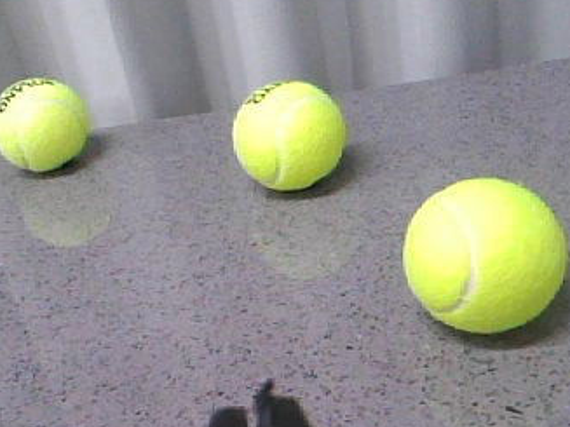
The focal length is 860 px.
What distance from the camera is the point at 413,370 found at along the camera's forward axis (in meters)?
0.368

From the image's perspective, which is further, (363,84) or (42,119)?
(363,84)

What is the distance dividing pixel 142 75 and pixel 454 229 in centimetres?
38.4

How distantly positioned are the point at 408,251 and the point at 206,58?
1.157ft

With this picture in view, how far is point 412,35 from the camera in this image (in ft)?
2.137

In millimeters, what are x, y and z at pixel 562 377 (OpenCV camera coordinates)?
(111, 66, 351)

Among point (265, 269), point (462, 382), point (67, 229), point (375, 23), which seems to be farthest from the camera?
point (375, 23)

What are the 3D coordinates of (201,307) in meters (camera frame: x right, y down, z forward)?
(-0.043, 0.048, 0.436)

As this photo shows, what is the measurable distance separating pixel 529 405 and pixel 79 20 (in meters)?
0.462

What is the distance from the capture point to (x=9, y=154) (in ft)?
1.957

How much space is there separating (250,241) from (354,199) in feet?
0.226

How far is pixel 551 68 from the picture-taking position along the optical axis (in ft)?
2.052

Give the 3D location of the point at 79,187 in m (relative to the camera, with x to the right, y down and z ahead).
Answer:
(-0.142, -0.018, 0.587)

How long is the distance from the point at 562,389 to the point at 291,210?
208mm

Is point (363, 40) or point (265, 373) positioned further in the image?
point (363, 40)

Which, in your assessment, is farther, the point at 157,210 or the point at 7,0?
the point at 7,0

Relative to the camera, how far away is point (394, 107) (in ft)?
2.015

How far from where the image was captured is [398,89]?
64.1 centimetres

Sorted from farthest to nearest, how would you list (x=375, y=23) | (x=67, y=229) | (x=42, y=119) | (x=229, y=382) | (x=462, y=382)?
(x=375, y=23) > (x=42, y=119) > (x=67, y=229) > (x=229, y=382) > (x=462, y=382)

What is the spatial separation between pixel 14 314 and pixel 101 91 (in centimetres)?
27.2

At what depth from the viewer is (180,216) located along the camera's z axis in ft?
1.719

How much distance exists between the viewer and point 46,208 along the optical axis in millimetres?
569

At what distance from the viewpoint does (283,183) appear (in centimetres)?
51.1
